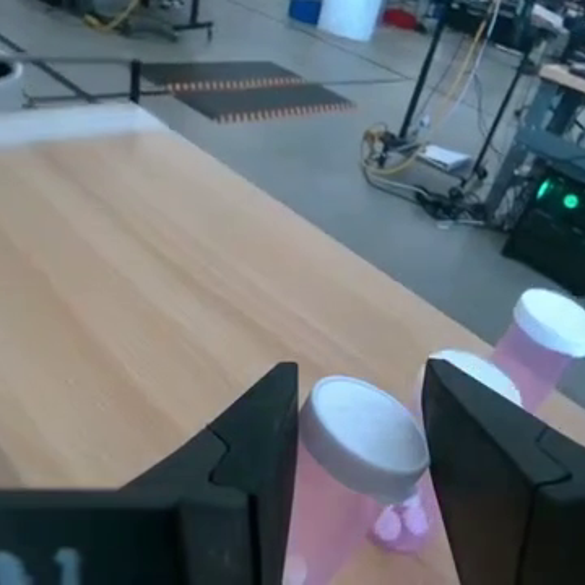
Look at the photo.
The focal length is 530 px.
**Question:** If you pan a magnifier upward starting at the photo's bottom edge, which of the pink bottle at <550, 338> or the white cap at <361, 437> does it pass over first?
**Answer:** the white cap

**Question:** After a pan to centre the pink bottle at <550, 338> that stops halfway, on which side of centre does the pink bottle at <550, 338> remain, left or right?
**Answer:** right

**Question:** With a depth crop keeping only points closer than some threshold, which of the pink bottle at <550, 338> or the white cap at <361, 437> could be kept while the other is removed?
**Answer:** the white cap

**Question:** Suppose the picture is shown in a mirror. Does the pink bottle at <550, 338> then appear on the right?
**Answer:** no

